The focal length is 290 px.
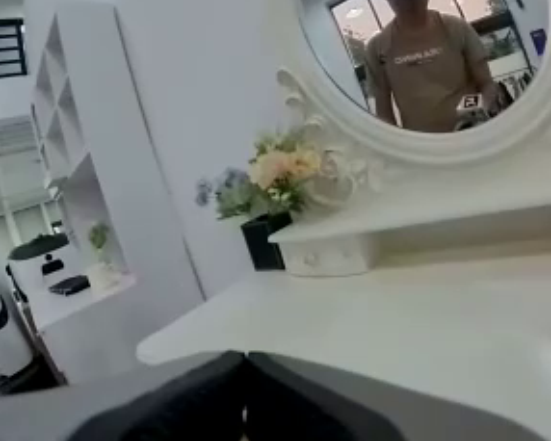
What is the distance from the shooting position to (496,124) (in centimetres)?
39.9

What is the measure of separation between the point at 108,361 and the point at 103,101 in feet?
3.15

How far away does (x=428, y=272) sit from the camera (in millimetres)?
433

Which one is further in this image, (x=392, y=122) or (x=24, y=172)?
(x=24, y=172)

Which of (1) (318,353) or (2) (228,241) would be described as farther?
(2) (228,241)

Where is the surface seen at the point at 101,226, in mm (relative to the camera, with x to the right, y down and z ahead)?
(-938, 38, 1416)

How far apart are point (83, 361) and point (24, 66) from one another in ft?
11.56

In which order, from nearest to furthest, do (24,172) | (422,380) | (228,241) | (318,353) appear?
(422,380), (318,353), (228,241), (24,172)

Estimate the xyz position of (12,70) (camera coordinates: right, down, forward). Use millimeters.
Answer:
(-2946, -1697, 2308)

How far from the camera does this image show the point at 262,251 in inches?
26.55

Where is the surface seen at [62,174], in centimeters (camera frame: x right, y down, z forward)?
(-102.1, -21.8, 118.5)

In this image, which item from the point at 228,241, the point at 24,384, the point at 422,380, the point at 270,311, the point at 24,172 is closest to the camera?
the point at 422,380

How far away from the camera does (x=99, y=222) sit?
1.45m

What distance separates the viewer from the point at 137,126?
1.05 m

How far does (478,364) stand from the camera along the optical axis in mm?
236

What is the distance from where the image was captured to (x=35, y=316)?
856 mm

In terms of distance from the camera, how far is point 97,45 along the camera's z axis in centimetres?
93.5

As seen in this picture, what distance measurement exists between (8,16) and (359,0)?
4289 millimetres

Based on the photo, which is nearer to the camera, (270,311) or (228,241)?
(270,311)

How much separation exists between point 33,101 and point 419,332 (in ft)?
6.77

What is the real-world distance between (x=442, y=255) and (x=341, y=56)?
41.8 centimetres

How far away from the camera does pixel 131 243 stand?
0.99 meters

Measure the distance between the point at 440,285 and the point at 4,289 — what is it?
3.20 meters
